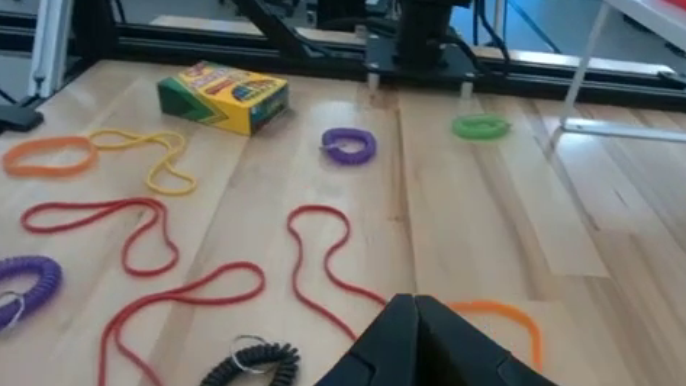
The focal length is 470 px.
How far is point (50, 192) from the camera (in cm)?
32.9
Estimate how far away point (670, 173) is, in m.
0.445
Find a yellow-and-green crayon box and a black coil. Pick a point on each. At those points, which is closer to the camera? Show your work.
Yellow-and-green crayon box: at (226, 97), depth ≈ 41.4 cm
Black coil: at (269, 353), depth ≈ 23.2 cm
Compare the depths: 23.2 < 41.4
Closer to the camera: black coil
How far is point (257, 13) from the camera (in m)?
0.506
